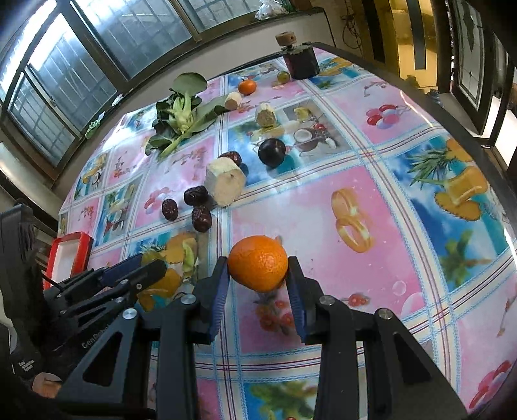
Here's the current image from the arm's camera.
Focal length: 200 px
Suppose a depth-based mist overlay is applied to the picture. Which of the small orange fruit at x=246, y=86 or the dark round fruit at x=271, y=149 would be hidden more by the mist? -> The small orange fruit.
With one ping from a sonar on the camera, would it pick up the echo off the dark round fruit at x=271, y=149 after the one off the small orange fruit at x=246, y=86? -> No.
